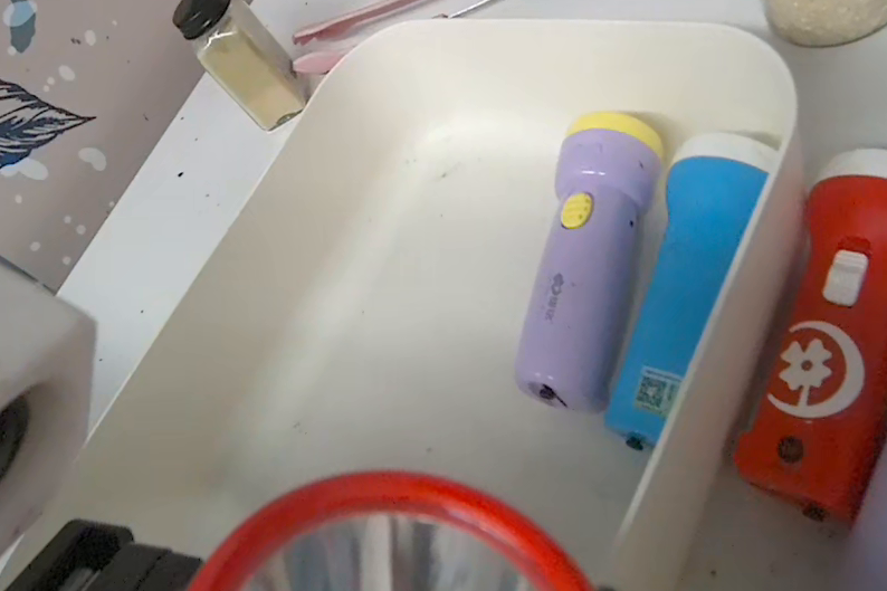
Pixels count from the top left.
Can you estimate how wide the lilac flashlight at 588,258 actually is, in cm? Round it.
4
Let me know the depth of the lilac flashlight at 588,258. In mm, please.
310
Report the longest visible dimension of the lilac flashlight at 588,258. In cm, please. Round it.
12
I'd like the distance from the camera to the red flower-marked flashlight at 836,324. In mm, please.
252
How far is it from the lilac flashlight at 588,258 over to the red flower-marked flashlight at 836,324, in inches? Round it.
4
